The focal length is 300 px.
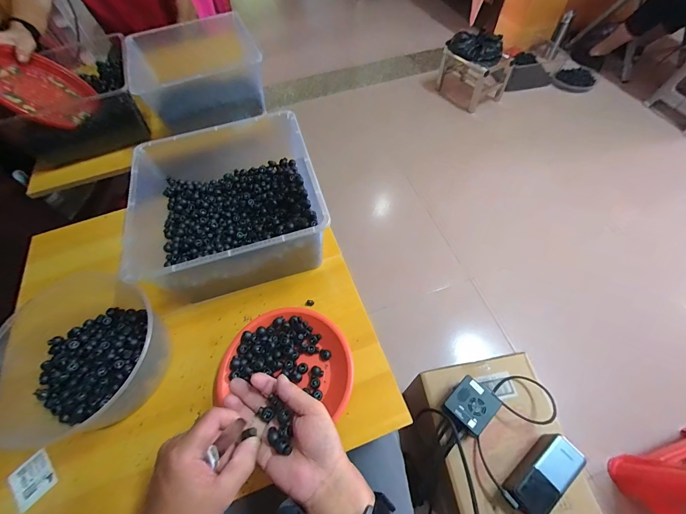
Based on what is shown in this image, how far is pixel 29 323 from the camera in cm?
59.9

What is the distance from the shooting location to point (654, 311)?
37.87 inches

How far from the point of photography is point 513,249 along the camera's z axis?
1102 millimetres

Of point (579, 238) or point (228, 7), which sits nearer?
point (579, 238)

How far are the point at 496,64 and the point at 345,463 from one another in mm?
1604

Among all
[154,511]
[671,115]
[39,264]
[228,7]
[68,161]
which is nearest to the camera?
[154,511]

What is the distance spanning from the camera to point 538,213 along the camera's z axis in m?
1.078

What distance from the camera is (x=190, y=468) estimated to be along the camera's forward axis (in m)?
0.287

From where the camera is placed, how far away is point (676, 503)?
2.098 ft

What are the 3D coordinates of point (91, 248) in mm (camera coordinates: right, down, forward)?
(-603, -20, 729)

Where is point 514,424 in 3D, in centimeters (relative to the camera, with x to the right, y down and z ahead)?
(31.4, 30.7, 55.6)

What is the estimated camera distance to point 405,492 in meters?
0.483

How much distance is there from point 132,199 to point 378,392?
49.6cm

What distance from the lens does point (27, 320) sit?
59.1cm

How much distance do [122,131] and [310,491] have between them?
3.129ft

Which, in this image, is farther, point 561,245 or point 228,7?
point 228,7

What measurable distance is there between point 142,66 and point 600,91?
1832 mm

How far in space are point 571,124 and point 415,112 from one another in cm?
77.7

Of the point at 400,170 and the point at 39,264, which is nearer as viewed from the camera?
the point at 39,264

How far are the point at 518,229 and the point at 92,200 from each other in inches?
66.98

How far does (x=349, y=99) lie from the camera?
1610 millimetres

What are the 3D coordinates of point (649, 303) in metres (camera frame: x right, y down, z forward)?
(0.980, 0.150, 0.972)

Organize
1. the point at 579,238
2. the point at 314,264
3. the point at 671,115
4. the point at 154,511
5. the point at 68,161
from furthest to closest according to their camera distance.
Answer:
the point at 671,115 → the point at 579,238 → the point at 68,161 → the point at 314,264 → the point at 154,511
